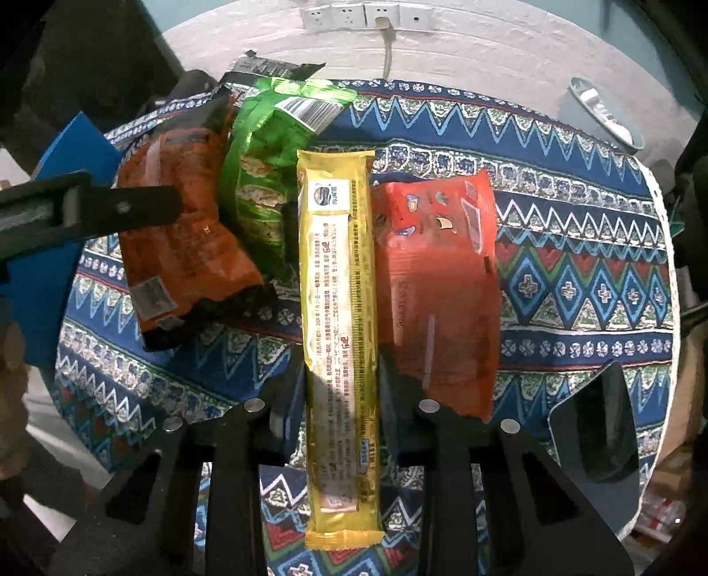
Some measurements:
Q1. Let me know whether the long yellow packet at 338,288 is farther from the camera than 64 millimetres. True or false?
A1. True.

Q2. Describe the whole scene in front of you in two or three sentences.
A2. Several colourful packages lie on a table covered with a blue patterned cloth, with a long yellow packet between the black gripper fingers. Behind it are an orange bag, a green bag and a reddish bag, and a dark, flat phone-like object is on the right. A white wall with a row of power sockets is at the back.

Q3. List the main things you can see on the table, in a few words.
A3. Yellow packet, green bag, orange bag, reddish bag, dark phone-like object

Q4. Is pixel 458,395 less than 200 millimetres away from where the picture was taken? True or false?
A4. True.

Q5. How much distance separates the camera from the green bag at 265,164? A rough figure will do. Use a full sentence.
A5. The depth at the green bag at 265,164 is 136 millimetres.

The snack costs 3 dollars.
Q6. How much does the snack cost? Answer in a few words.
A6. 3 dollars

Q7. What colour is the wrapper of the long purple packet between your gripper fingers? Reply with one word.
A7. Yellow

